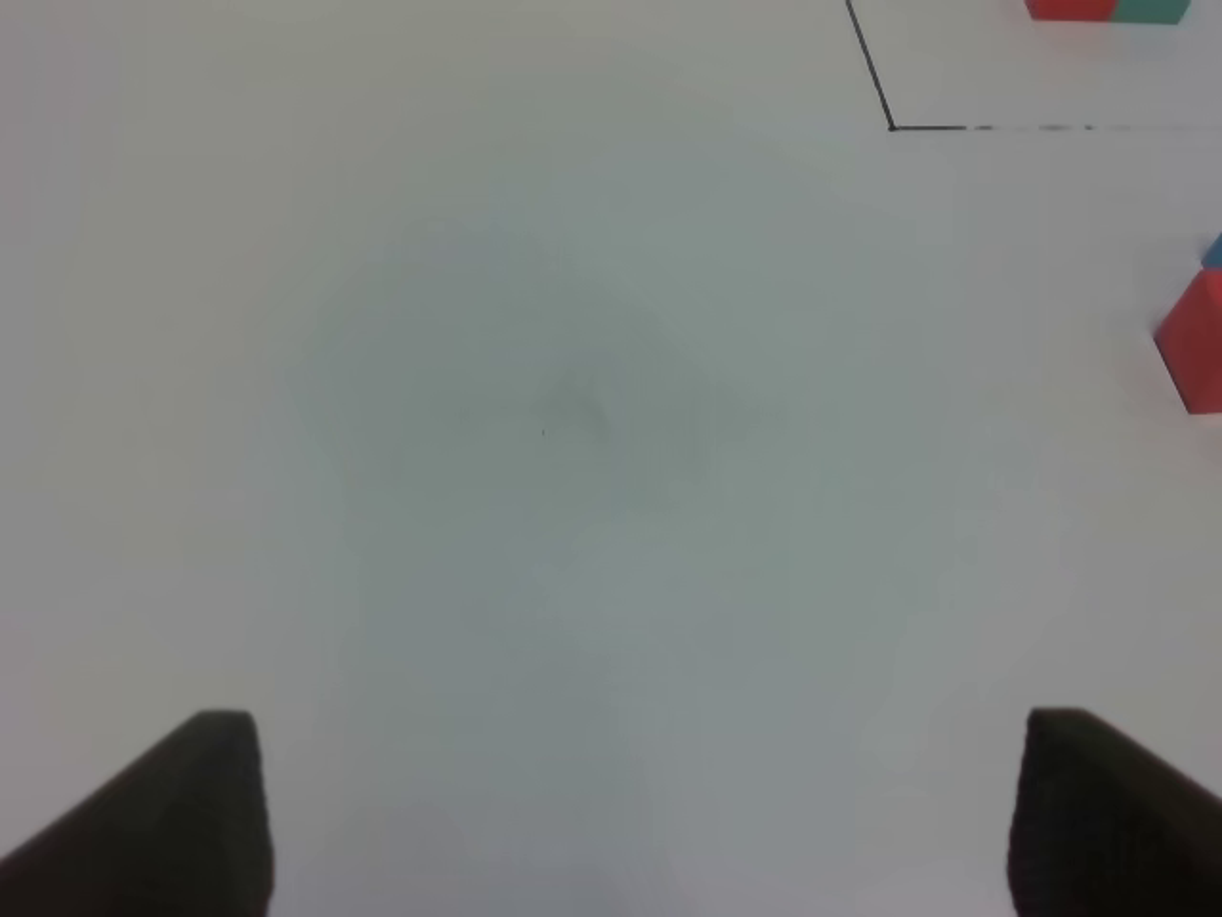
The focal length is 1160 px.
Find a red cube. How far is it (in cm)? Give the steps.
Position in the image: (1190, 333)
Opposite edges: (1188, 287), (1188, 409)
Apparent span = 409 - 287 = 122 px
True span ~ 4.6 cm
Distance from the camera = focal length * true span / apparent span = 1160 * 4.6 / 122 = 43.7 cm
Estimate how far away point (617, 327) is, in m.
0.449
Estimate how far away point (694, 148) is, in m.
0.508
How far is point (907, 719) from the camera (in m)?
0.367
